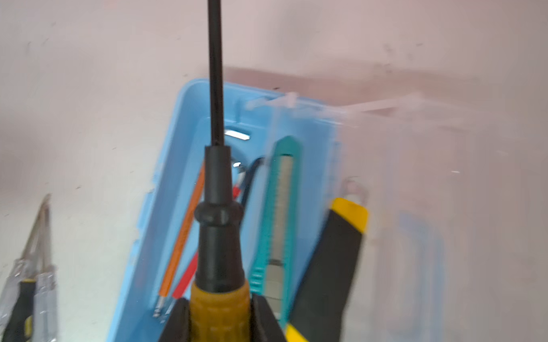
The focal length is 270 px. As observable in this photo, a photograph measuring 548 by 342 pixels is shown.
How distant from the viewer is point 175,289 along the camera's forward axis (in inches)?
10.82

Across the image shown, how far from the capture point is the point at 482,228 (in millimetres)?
337

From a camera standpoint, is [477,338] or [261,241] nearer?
[261,241]

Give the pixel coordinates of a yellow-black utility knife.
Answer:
(327, 272)

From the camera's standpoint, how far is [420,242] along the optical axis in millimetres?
326

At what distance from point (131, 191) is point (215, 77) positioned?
0.26 m

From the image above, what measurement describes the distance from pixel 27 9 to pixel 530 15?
69.5 cm

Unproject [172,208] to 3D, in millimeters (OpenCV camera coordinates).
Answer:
(-116, 40, 291)

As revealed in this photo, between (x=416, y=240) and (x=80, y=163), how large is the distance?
0.40 meters

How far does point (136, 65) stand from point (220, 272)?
34.8 cm

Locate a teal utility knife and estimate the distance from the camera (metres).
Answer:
[279, 218], 0.225 metres

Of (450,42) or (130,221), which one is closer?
(130,221)

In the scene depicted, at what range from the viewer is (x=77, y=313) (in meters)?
0.26

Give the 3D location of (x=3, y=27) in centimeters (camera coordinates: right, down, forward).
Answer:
(-40.9, -20.6, 32.3)

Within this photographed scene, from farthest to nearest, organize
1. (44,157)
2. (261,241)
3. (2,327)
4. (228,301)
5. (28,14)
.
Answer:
(28,14) > (44,157) > (2,327) > (261,241) > (228,301)

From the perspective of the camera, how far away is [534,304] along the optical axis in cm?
32.6

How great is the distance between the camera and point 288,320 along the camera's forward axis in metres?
0.21

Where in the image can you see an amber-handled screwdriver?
(217, 236)

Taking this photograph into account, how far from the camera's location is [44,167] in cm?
28.9

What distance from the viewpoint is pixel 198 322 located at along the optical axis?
77mm
